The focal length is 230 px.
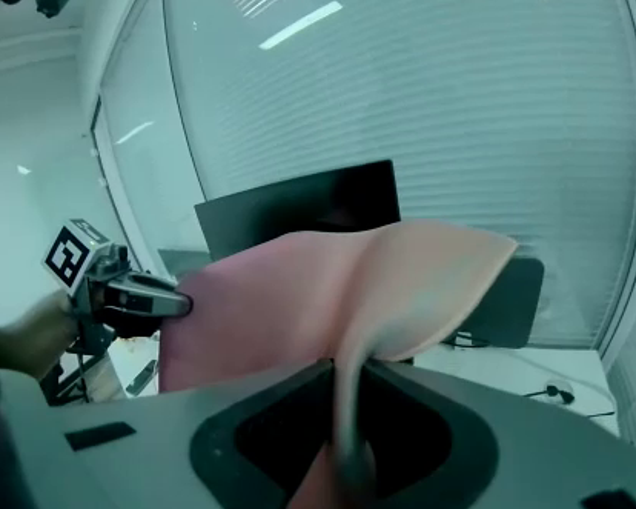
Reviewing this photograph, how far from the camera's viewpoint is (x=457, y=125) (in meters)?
0.33

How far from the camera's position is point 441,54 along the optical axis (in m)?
0.29

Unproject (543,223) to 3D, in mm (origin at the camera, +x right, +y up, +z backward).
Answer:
(409, 55, -310)

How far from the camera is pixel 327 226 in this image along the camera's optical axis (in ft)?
1.22

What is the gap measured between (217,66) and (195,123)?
23.2 centimetres

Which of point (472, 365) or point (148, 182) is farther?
point (148, 182)

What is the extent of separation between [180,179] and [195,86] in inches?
16.31

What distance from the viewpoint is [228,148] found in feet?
2.27

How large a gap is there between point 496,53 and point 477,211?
28.9 centimetres

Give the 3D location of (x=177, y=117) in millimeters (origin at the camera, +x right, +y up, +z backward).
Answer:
(-568, 531, -780)

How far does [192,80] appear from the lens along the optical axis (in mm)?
656

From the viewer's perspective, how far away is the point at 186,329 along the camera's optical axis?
248 millimetres

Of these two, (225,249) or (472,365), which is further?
(225,249)

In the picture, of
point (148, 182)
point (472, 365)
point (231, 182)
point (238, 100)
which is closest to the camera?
point (472, 365)

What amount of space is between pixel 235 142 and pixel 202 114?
0.21 meters

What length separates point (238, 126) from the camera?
627mm

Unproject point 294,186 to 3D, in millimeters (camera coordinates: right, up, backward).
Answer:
(-41, 114, -383)

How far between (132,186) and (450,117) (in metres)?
1.94

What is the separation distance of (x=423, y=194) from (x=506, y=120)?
207 mm

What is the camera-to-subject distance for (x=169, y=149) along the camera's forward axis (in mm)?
909

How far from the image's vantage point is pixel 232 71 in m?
0.55

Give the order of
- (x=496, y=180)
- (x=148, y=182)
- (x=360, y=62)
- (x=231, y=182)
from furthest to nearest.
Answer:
(x=148, y=182), (x=231, y=182), (x=360, y=62), (x=496, y=180)

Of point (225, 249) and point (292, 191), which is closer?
point (292, 191)
